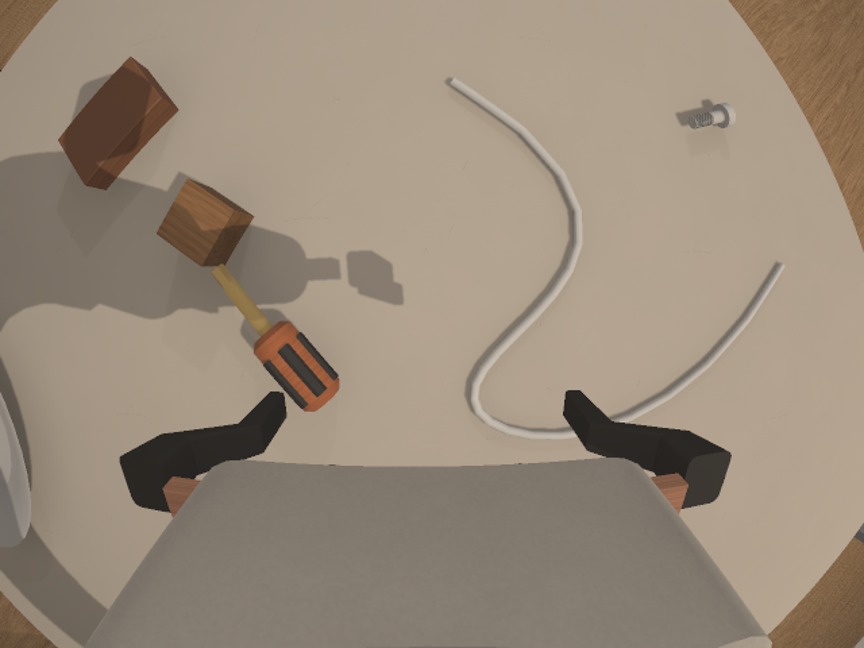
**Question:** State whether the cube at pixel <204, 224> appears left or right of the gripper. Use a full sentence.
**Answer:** To bring the tool in line with the cube at pixel <204, 224>, nudge it left.

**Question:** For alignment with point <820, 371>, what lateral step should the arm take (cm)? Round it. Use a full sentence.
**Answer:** Measured left/right from the fingertips, point <820, 371> sits 31 cm to the right.

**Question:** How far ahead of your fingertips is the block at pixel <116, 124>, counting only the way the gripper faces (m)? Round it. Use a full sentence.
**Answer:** In the pointing direction, the distance still to close between the jaws and the block at pixel <116, 124> is 0.06 m.

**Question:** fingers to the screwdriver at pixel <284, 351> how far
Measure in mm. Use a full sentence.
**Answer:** The screwdriver at pixel <284, 351> sits 81 mm from the gripper's fingertips.

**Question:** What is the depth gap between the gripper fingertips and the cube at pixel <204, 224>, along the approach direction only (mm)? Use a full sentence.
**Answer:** Only counting the approach direction, the cube at pixel <204, 224> is forward of the fingertip plane by 53 mm.

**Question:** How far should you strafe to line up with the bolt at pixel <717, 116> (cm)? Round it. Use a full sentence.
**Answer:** In the left-right direction, the bolt at pixel <717, 116> is displaced from the claw by 17 cm to the right.

